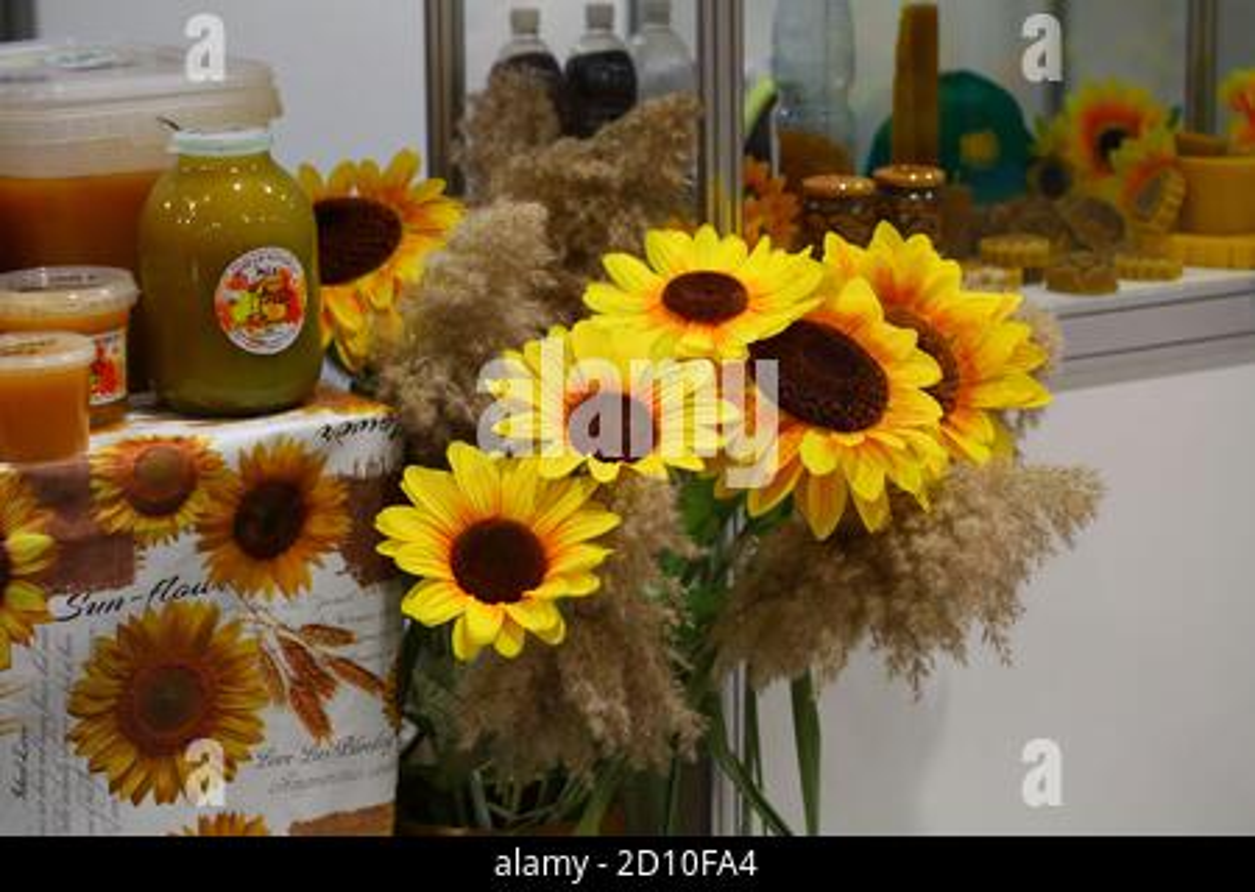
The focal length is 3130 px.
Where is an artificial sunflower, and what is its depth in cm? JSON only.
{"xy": [849, 413], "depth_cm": 186.5}
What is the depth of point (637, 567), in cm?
183.5
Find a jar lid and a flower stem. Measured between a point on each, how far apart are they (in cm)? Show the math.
Jar lid: at (221, 143), depth ≈ 186.7 cm
Flower stem: at (807, 745), depth ≈ 201.0 cm
Difference across the image ≈ 51.6 cm
Depth difference = 201.0 - 186.7 = 14.3 cm
Straight-line distance = sqrt(difference across the image^2 + depth difference^2) = sqrt(51.6^2 + 14.3^2) = 53.5 cm
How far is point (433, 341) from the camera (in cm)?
193.4
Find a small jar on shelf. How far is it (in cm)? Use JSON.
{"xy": [913, 199], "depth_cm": 222.7}
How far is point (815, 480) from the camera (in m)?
1.862
